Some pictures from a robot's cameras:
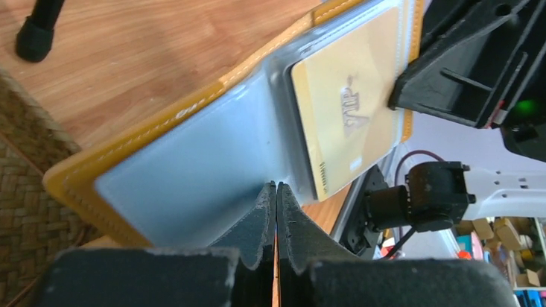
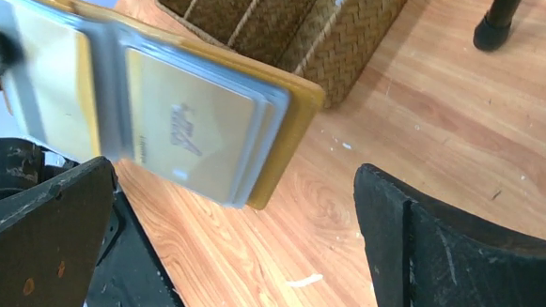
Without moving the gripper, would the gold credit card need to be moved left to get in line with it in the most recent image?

No

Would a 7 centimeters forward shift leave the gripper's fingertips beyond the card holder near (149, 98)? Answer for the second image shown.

Yes

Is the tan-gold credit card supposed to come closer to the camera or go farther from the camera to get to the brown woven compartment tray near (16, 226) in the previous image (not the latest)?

Farther

